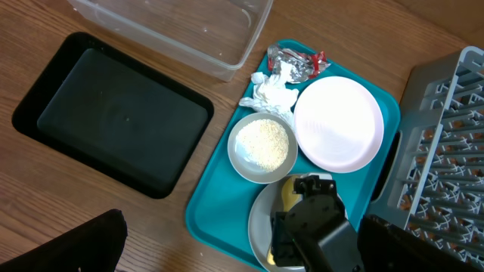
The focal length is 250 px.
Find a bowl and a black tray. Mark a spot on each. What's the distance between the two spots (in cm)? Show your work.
Bowl: at (249, 170), depth ≈ 44.0 cm
Black tray: at (103, 109), depth ≈ 42.7 cm
Difference across the image ≈ 27.9 cm
Depth difference = 44.0 - 42.7 = 1.3 cm
Distance = √(difference across the image² + depth difference²) = √(27.9² + 1.3²) = 27.9 cm
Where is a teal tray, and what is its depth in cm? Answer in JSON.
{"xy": [225, 193], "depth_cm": 44.1}
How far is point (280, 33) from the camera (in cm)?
49.5
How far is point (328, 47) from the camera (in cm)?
50.8
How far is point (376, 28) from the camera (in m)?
0.531
